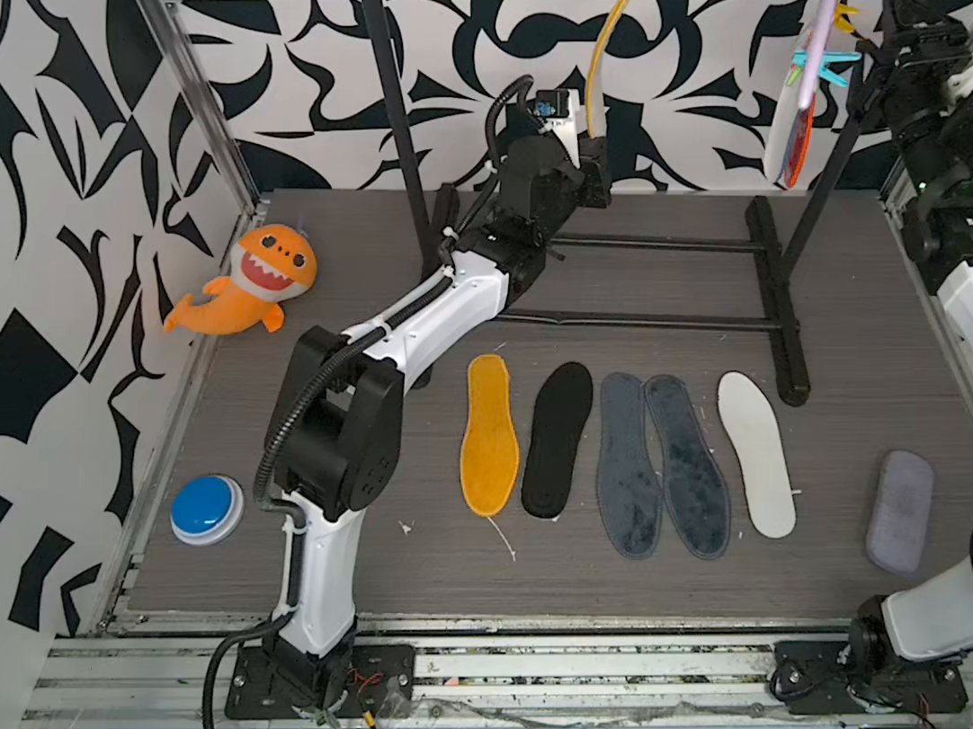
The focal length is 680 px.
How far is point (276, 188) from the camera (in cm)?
124.7
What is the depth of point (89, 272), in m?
0.853
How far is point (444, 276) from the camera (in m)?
0.621
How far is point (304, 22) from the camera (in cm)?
101.1
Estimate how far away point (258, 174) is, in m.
1.249
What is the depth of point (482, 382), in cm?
98.6
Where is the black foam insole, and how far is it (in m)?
(563, 395), 0.979 m
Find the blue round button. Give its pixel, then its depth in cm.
(198, 515), 84.6 cm
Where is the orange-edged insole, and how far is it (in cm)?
(749, 414), 96.2 cm
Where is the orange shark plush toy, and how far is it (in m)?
(274, 264), 1.025 m
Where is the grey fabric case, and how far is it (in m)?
(901, 519), 0.839 m
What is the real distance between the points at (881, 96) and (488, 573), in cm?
68.4
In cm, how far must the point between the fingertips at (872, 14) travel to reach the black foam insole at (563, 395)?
60.6
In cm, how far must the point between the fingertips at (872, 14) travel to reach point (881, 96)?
10.4
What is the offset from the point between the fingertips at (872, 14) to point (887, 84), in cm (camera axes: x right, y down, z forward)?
-1.5, 8.5, -5.8
